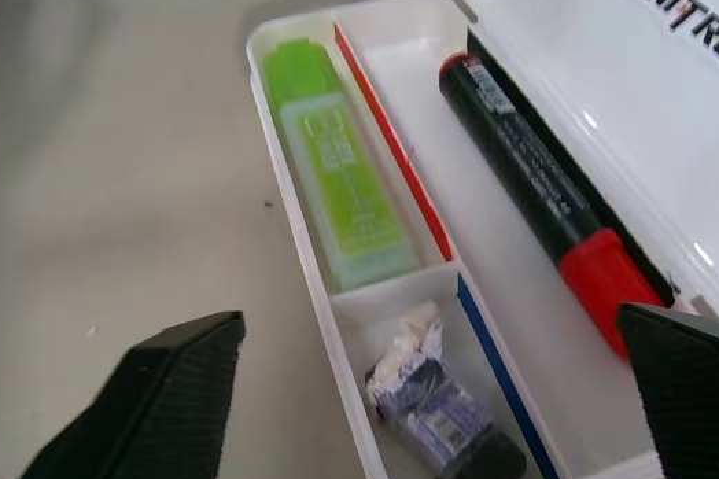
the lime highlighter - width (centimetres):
2.2
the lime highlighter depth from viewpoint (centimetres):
15.0
